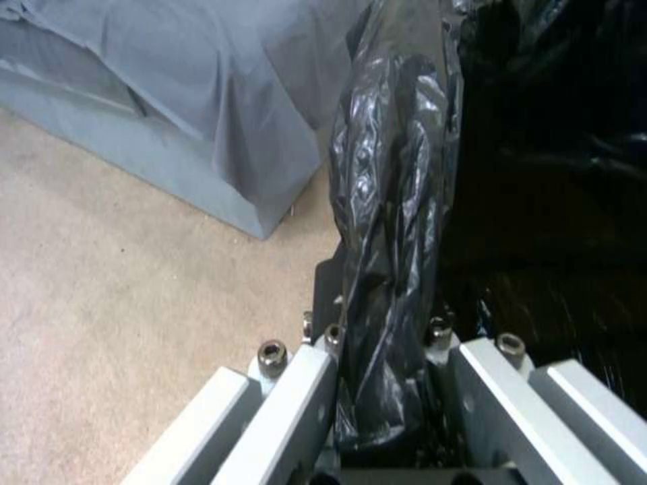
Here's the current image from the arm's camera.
lens-to-point at column 191, row 292 distance: 60.4 centimetres
the point at column 132, row 131 distance from lens: 67.9 centimetres
the point at column 200, row 184 z-depth: 64.6 centimetres
camera depth of the point at column 182, row 268: 63.8 centimetres
sensor-to-point at column 117, row 94 distance: 58.7 centimetres
proximity winner the point at column 123, row 447 vs the point at column 117, row 274: the point at column 123, row 447
